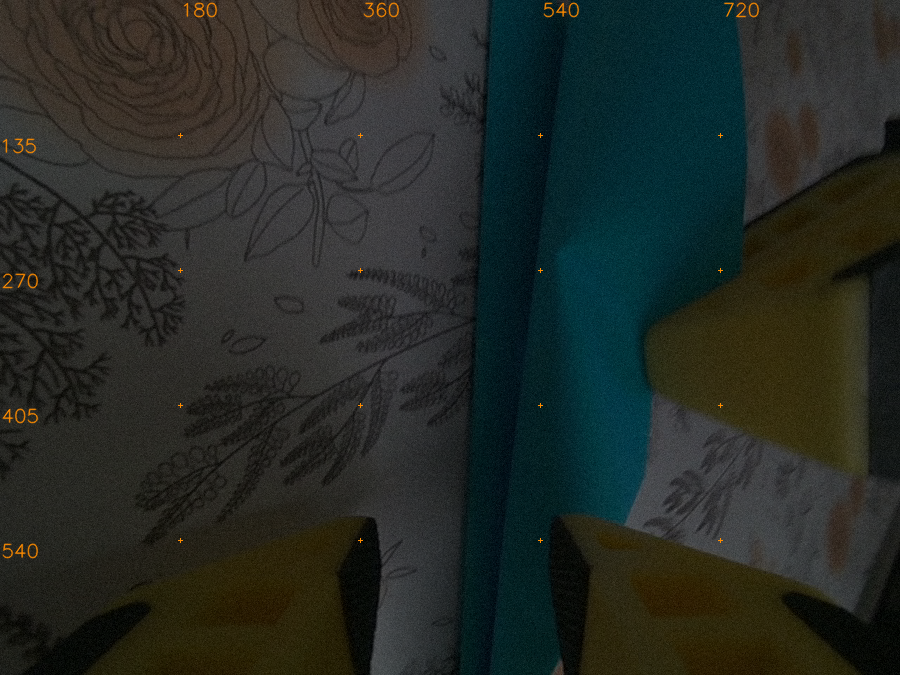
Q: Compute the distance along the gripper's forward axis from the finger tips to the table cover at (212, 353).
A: 0.9 cm
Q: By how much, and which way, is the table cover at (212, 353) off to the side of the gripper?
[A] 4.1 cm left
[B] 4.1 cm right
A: A
